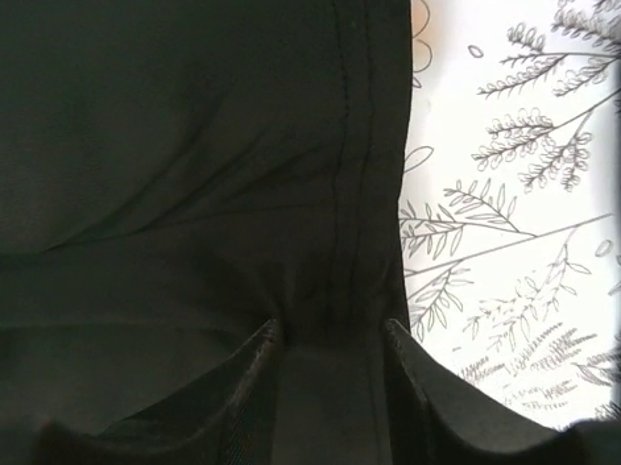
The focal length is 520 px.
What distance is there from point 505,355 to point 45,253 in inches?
6.30

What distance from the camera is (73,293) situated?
0.573 ft

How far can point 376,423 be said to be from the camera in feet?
0.613

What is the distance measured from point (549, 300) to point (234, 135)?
0.117 m

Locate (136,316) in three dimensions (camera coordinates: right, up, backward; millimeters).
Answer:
(-59, -29, -176)

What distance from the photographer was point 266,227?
0.166 metres

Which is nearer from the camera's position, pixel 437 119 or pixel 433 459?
pixel 433 459

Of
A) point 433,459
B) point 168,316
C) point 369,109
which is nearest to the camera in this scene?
point 433,459

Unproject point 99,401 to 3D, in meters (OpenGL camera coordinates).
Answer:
(-0.076, -0.061, -0.187)

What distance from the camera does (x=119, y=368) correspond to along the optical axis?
0.603 feet

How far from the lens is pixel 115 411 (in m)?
0.187

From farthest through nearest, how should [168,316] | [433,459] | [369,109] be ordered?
1. [168,316]
2. [369,109]
3. [433,459]

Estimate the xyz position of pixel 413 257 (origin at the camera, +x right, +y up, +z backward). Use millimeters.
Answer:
(34, -8, -167)

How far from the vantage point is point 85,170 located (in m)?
0.159

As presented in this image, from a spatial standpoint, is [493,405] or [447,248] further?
[447,248]

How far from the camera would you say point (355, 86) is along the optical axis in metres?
0.149

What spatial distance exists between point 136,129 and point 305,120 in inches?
1.93

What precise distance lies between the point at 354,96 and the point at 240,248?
59 mm

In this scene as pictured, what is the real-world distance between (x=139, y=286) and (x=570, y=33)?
152mm

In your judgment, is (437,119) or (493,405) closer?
(493,405)

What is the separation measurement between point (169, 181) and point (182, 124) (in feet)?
0.059

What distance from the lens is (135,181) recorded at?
16.0 centimetres

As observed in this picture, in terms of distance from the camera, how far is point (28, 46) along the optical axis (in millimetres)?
149
